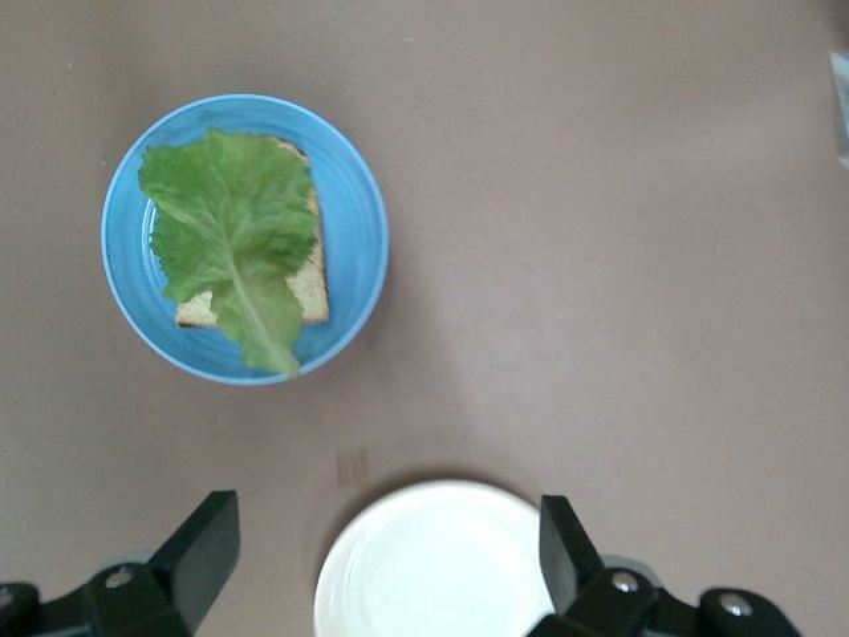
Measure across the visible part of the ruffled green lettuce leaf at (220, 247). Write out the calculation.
True size ≈ 10.6 cm
Endpoints: (152, 238), (308, 259)
Size in the image = √((308 − 152)² + (259 − 238)²) = 157 px
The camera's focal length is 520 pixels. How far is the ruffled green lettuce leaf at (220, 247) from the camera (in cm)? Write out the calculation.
Distance from the camera = focal length × true size / size in the image = 520 × 10.6 / 157 = 35.1 cm
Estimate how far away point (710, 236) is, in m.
0.38
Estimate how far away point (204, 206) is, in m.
0.34
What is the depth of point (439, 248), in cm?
37.8
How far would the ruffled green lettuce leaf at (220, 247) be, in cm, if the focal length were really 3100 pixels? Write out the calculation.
Distance from the camera = focal length × true size / size in the image = 3100 × 10.6 / 157 = 209.3 cm
